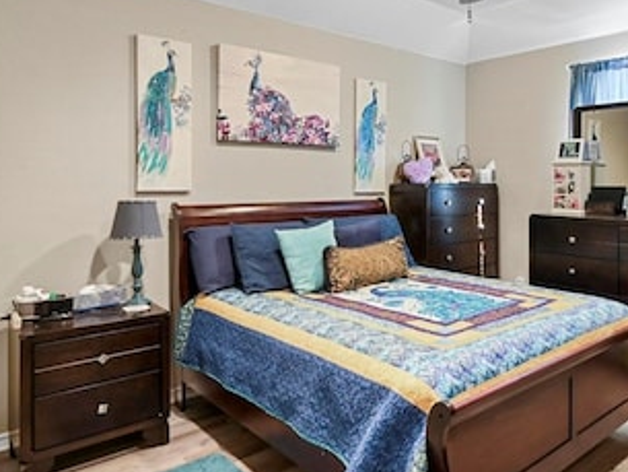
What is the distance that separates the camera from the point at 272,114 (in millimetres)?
4045

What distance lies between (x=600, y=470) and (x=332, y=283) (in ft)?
5.82

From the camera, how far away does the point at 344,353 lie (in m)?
2.32

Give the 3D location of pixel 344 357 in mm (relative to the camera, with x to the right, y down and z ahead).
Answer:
(151, 490, 2292)

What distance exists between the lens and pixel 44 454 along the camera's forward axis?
295 centimetres

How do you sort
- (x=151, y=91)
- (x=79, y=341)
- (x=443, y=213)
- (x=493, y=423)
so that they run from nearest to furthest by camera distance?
(x=493, y=423) < (x=79, y=341) < (x=151, y=91) < (x=443, y=213)

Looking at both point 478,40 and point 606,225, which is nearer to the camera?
point 606,225

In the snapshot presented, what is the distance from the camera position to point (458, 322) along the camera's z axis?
253 cm

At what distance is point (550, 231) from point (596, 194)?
0.46 meters

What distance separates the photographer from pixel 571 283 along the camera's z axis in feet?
12.2

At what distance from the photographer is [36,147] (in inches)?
131

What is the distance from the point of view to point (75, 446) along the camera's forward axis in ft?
9.90

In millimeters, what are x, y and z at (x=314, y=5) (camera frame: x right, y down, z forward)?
(22, -1730, 3975)

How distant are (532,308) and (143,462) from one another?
2.12m

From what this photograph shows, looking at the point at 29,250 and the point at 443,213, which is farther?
the point at 443,213

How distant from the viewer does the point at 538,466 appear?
2.19 m

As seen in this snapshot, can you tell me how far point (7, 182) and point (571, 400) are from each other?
10.1 ft

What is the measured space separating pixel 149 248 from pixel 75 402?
103 centimetres

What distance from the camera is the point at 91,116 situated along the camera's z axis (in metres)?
3.47

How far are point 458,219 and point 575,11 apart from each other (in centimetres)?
197

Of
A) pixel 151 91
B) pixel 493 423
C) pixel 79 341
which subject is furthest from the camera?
pixel 151 91

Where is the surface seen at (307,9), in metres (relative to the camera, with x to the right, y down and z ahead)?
(-0.02, -1.70, 4.00)
